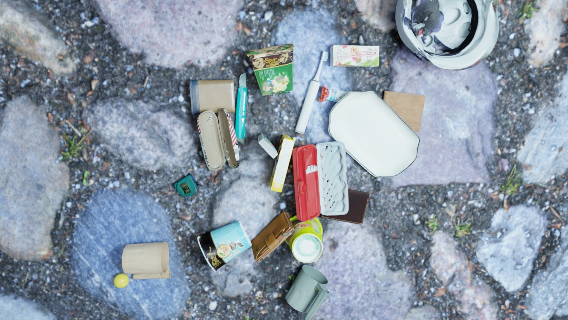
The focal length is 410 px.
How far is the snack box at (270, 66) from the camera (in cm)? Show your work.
Edge pixels: (270, 47), (270, 95)
Real size ≈ 12.0 cm
Apparent size = 95 - 47 = 48 px
Depth = focal length · real size / apparent size = 410 · 12.0 / 48 = 102.5 cm
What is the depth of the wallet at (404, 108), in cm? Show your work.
Edge pixels: (383, 99), (424, 105)
Real size ≈ 11.2 cm
Apparent size = √((424 - 383)² + (105 - 99)²) = 41 px
Depth = focal length · real size / apparent size = 410 · 11.2 / 41 = 112.0 cm
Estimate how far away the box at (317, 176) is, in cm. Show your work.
Edge pixels: (318, 143), (318, 216)
Real size ≈ 19.3 cm
Apparent size = 216 - 143 = 73 px
Depth = focal length · real size / apparent size = 410 · 19.3 / 73 = 108.4 cm
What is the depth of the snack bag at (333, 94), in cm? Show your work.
Edge pixels: (321, 87), (348, 93)
Real size ≈ 7.3 cm
Apparent size = √((348 - 321)² + (93 - 87)²) = 28 px
Depth = focal length · real size / apparent size = 410 · 7.3 / 28 = 106.9 cm
